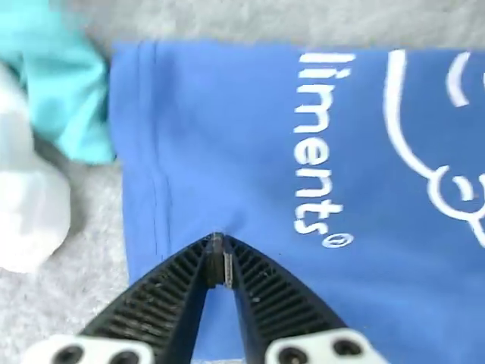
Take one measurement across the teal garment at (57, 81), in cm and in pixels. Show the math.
Real size: about 3.2 cm
Endpoints: (22, 84), (106, 77)
Size in the image = sqrt((106 - 22)^2 + (84 - 77)^2) = 84 px
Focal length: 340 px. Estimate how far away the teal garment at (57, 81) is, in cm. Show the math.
Depth = focal length * real size / size in the image = 340 * 3.2 / 84 = 13.0 cm
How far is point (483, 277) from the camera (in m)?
0.15
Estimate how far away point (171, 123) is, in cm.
14.5
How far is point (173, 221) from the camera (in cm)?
15.7
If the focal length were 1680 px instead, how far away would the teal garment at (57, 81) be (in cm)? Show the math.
Depth = focal length * real size / size in the image = 1680 * 3.2 / 84 = 64.0 cm
